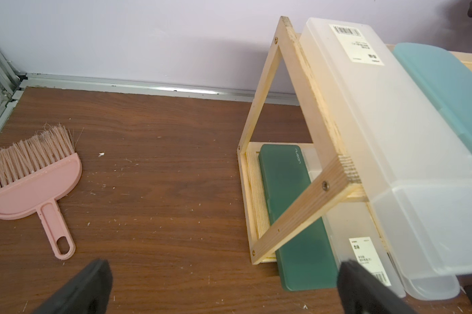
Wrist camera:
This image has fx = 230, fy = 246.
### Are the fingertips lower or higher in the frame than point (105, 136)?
lower

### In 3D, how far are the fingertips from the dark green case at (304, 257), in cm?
23.7

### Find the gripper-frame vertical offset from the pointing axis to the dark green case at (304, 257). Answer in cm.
17.3 down

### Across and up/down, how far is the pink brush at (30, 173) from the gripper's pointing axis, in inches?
11.3 left / 4.5 down

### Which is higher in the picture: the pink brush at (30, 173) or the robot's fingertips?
the pink brush at (30, 173)

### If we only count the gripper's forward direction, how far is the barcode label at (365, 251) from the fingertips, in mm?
136

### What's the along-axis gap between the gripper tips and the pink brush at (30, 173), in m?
0.210

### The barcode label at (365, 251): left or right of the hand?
right

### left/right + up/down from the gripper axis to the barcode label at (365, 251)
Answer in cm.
18.3 right / 17.7 down

